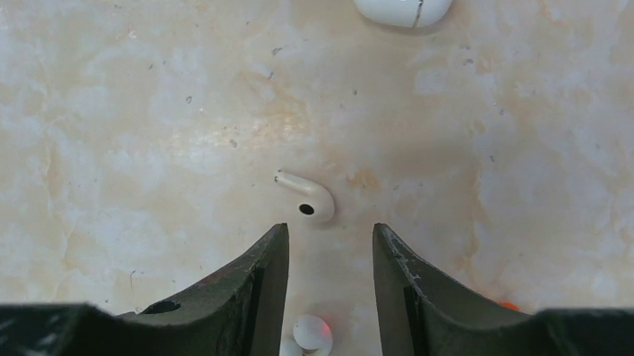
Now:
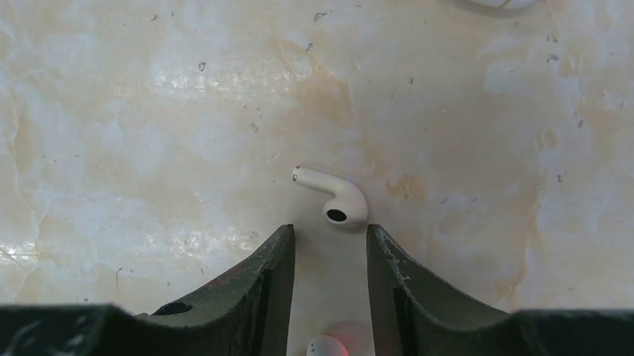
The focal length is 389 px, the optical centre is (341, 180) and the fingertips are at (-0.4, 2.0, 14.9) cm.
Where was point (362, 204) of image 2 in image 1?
[328, 198]
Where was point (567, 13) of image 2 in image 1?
[473, 26]
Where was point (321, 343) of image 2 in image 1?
[304, 321]
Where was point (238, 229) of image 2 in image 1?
[228, 228]
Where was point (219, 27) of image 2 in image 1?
[200, 68]
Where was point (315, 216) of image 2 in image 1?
[290, 211]
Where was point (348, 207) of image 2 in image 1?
[316, 201]
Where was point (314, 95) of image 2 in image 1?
[279, 112]
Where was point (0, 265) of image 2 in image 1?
[37, 276]
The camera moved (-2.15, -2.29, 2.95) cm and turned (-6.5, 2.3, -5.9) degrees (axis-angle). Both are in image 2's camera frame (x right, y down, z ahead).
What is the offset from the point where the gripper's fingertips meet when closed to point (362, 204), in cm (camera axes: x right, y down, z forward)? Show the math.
Match in image 1: (328, 198)
Lens distortion: small
With the camera's turn undone = (328, 198) rotated by (6.5, -2.3, 5.9) degrees = (313, 152)
Shift in y = 152 − 204 = -52 px
Pixels from centre = 152 − 180 = -28 px
Depth = (focal length × move down − pixels from centre × move ahead) / shift = (389 × (-2.29) − (-28) × 2.95) / (-52) = (-890.81 − (-82.6)) / (-52) = -808.21 / (-52) = 15.5 cm
Right of the camera = (x − centre x) × depth / focal length = (362 − 341) × 15.5 / 389 = 0.8 cm
Down from the camera = (y − centre y) × depth / focal length = (204 − 180) × 15.5 / 389 = 1.0 cm
From the fingertips = (right, down, depth) − fingertips = (0.8, 1.0, 15.5) − (-0.4, 2.0, 14.9) = (1.2, -1.0, 0.6) cm
Between the fingers? maybe
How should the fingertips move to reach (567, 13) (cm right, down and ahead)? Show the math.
Match in image 1: (473, 26)
Lens distortion: small
With the camera's turn undone = (473, 26) rotated by (6.5, -2.3, 5.9) degrees = (480, -10)
Shift in x = 480 − 567 = -87 px
Pixels from centre = 480 − 341 = 139 px
Depth = (focal length × move right − pixels from centre × move ahead) / shift = (389 × (-2.15) − 139 × 2.95) / (-87) = (-836.35 − 410.05) / (-87) = -1246.4 / (-87) = 14.3 cm
Right of the camera ≈ 8.4 cm
Down from the camera ≈ -6.3 cm
From the fingertips = (right, down, depth) − fingertips = (8.4, -6.3, 14.3) − (-0.4, 2.0, 14.9) = (8.8, -8.3, -0.6) cm
Between the fingers? no
